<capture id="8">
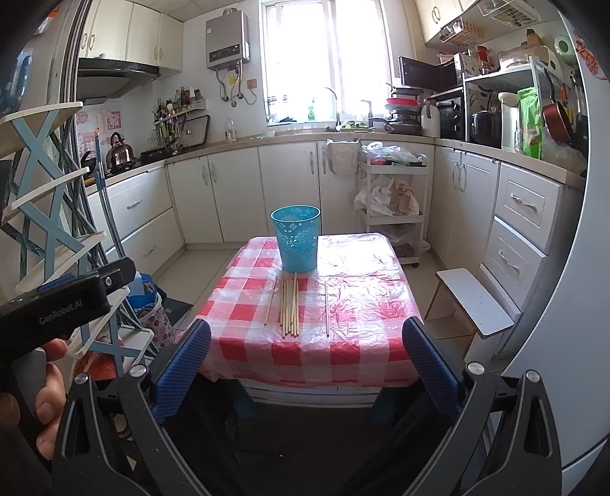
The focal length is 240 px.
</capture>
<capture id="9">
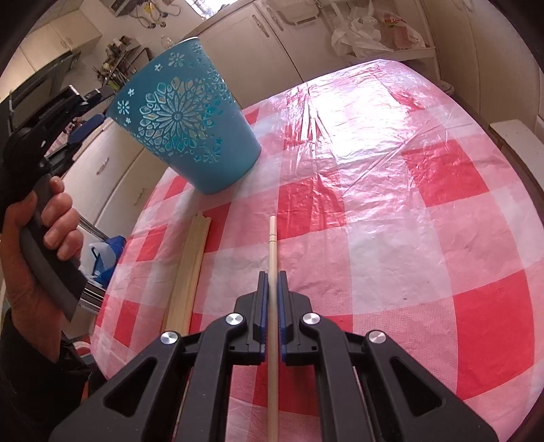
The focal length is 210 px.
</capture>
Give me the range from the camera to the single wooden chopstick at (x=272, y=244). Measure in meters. 0.15m
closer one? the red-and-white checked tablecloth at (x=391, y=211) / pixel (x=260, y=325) pixel (x=260, y=325)
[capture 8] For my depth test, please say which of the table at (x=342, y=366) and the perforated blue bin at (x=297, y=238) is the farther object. the perforated blue bin
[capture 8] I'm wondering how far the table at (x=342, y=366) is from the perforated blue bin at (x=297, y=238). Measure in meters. 0.33m
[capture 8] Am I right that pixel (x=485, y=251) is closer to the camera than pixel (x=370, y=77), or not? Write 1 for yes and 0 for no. 1
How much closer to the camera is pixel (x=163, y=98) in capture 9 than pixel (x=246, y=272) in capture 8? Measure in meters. 0.53m
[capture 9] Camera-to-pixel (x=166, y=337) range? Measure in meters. 0.06m
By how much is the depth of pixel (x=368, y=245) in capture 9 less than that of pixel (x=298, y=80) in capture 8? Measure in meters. 1.49m
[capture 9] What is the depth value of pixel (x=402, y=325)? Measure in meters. 0.08m
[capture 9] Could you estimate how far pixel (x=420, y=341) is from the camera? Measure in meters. 0.07m
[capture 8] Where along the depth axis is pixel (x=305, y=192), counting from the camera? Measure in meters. 1.48m
